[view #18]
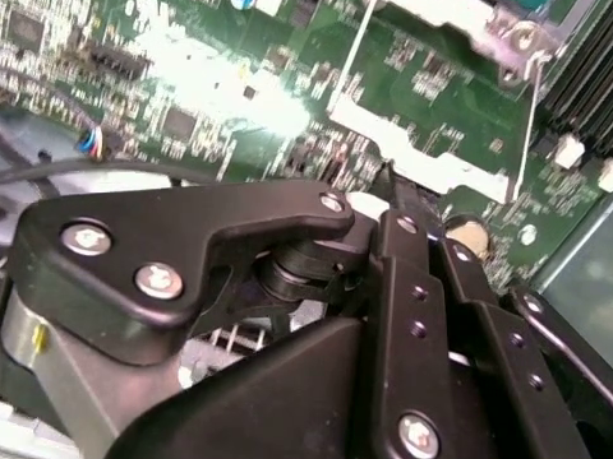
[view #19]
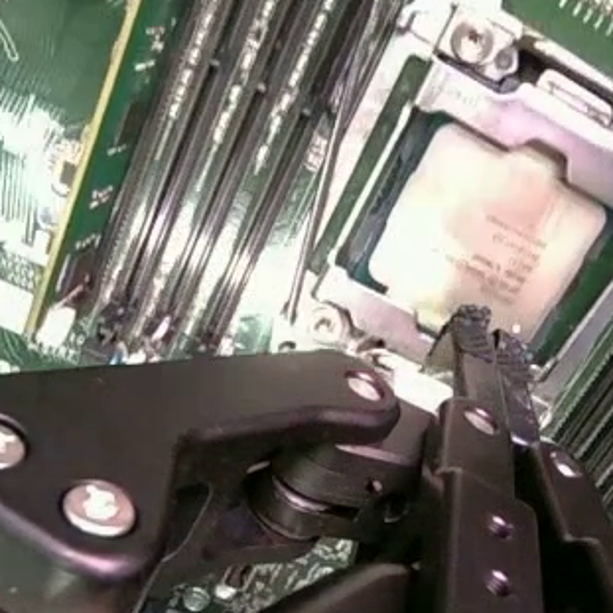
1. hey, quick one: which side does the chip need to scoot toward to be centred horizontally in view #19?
left
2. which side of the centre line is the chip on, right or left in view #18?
left
